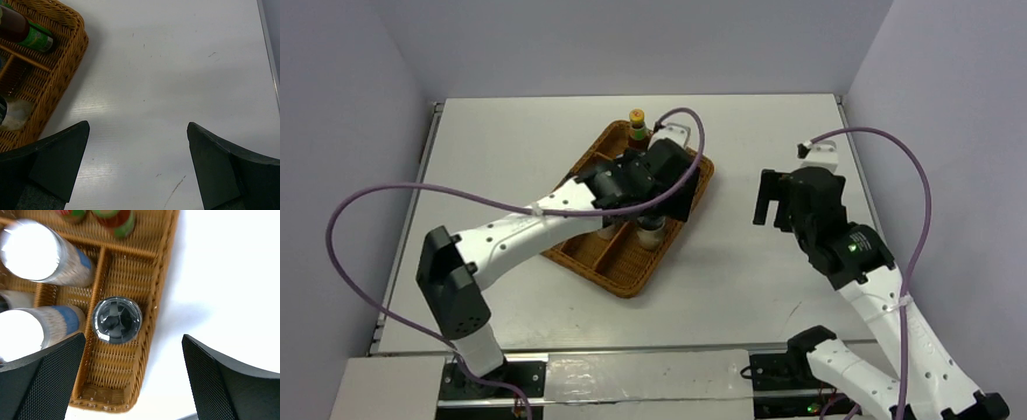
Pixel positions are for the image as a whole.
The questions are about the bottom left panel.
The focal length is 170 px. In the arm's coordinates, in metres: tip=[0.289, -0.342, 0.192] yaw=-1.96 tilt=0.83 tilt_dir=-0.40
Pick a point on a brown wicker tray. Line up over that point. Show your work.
Brown wicker tray: at (149, 341)
Where the gripper would land: (136, 320)
Offset right in the image: about 0.021 m
Offset up in the image: about -0.027 m
Image right, in the arm's axes = (cos(yaw), sin(yaw)) = (cos(-1.96), sin(-1.96)) = (-0.379, -0.925)
Image up, in the arm's axes = (-sin(yaw), cos(yaw)) = (0.925, -0.379)
Move = offset right * image right + offset up * image up = 0.021 * (-0.379, -0.925) + (-0.027) * (0.925, -0.379) = (-0.033, -0.009) m
Goal = tip + move = (0.289, -0.342) + (-0.033, -0.009) = (0.256, -0.351) m
Distance to move = sqrt((-0.033)^2 + (-0.009)^2) = 0.034 m
Lined up to begin with (within 0.02 m)? 0.034 >= 0.02, so no
